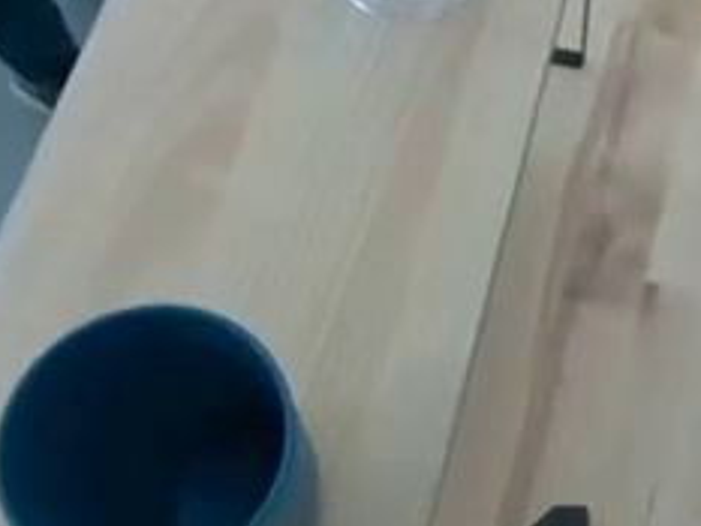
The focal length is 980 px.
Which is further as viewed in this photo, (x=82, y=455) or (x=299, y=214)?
(x=299, y=214)

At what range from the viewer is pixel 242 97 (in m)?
0.45

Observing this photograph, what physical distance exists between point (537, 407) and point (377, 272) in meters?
0.16

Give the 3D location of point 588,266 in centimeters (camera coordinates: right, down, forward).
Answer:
(13.5, 0.1, 54.9)

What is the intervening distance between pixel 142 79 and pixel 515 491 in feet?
0.86

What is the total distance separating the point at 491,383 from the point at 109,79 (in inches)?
9.19

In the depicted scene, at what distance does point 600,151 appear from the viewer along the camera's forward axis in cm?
58.2

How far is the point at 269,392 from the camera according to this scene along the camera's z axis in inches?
12.22

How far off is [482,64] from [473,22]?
2.3 centimetres

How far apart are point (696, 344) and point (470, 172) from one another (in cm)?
19.0

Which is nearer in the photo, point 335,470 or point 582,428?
point 335,470

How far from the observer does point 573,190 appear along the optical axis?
57.3 centimetres

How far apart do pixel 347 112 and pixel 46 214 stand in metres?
0.13

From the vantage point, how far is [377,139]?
1.407ft

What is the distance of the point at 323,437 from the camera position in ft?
1.23

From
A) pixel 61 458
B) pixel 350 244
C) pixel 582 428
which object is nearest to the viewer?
pixel 61 458

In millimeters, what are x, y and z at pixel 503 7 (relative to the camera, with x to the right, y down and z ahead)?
(70, -115, 451)

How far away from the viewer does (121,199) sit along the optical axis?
0.43 metres

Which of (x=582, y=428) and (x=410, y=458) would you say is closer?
(x=410, y=458)

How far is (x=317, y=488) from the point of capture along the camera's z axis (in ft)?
1.17

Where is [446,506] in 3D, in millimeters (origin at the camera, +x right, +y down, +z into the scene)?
(49, 126, 502)

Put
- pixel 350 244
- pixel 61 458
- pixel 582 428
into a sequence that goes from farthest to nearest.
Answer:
pixel 582 428
pixel 350 244
pixel 61 458

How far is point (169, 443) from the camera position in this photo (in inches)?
13.85
